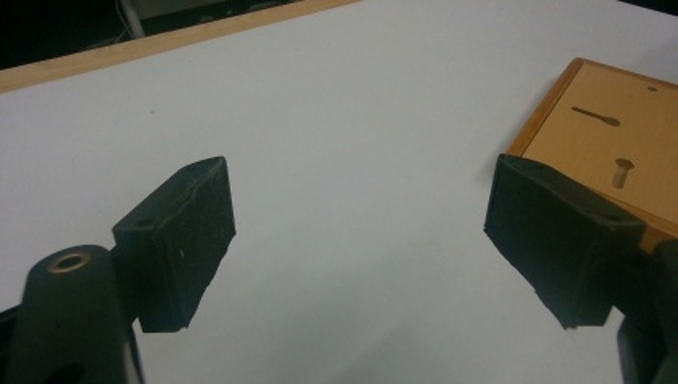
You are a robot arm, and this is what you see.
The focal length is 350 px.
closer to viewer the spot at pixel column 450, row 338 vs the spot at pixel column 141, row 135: The spot at pixel column 450, row 338
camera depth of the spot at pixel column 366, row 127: 0.259 m
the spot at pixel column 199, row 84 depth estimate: 0.296 m
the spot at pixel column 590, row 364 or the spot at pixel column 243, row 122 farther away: The spot at pixel column 243, row 122
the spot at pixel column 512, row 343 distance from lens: 0.152 m
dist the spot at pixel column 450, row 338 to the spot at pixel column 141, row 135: 0.237 m
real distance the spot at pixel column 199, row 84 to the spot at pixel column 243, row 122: 0.073 m
